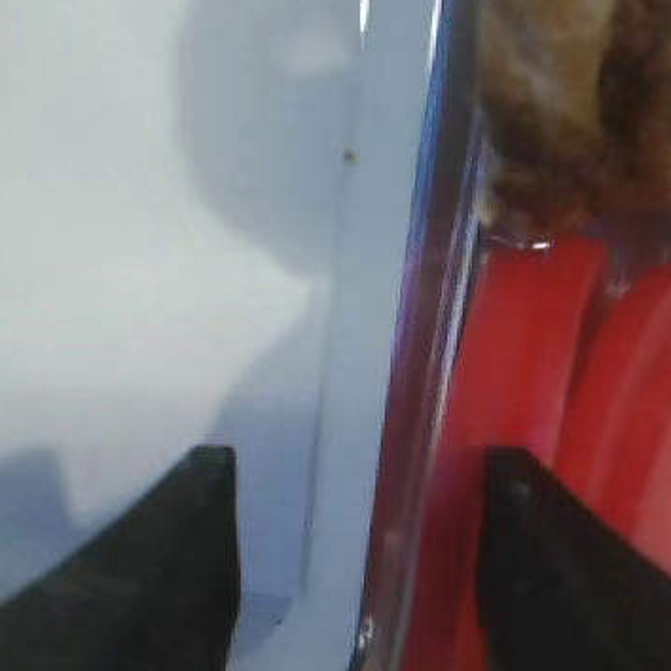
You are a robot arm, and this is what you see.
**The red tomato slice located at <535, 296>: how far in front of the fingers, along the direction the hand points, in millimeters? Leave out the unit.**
27

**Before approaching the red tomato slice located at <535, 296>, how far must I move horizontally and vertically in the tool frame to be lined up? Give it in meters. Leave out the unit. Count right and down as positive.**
(+0.026, -0.021)

